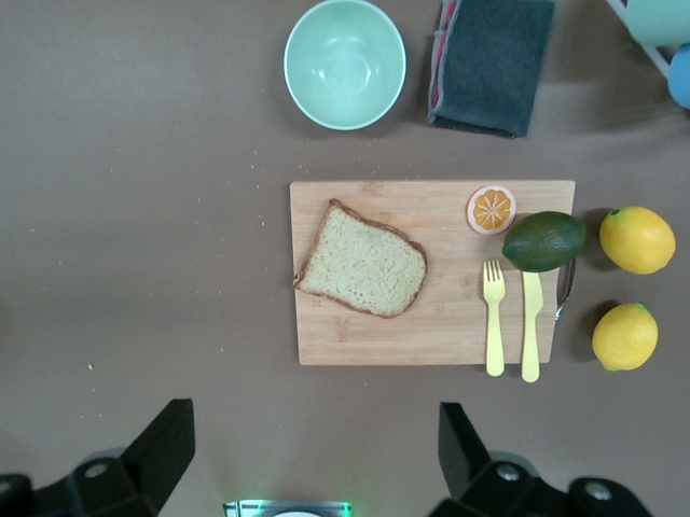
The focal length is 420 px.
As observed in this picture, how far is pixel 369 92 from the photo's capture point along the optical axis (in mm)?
447

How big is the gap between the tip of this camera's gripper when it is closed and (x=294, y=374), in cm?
42.4

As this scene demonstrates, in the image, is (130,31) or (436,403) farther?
(436,403)

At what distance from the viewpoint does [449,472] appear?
13.2 centimetres

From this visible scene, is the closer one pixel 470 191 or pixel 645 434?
pixel 470 191

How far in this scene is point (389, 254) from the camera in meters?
0.490

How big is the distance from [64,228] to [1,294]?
0.135 metres

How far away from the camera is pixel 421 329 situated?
53.8 centimetres

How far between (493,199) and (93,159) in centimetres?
47.4

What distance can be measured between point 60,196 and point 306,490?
0.532 m

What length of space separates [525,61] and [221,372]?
53.1 centimetres

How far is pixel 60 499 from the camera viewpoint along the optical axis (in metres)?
0.098

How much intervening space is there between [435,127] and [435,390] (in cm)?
34.7

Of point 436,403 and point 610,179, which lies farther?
point 436,403

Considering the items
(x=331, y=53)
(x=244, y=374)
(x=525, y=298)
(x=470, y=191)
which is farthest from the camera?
(x=244, y=374)

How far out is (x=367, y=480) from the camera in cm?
62.3

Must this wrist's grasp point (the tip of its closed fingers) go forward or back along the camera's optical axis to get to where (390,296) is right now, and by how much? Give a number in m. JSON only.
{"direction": "forward", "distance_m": 0.347}

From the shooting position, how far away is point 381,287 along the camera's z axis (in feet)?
1.665

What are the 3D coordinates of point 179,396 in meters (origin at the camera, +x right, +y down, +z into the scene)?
(-0.237, 0.193, 0.586)

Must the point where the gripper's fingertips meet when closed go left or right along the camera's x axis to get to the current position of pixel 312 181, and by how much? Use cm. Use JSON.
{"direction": "left", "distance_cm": 3.1}

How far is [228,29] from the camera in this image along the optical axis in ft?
1.477

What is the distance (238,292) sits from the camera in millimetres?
539

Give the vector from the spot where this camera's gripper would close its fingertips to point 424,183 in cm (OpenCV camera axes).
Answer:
(9.9, -14.8, 31.8)

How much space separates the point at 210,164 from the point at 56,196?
0.198 m

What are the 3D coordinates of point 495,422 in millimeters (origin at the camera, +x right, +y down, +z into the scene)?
(209, 231, 588)

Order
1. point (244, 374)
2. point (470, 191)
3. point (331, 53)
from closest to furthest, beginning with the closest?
point (331, 53) → point (470, 191) → point (244, 374)

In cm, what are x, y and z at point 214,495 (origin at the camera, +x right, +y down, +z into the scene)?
(-20.6, 36.3, 63.7)
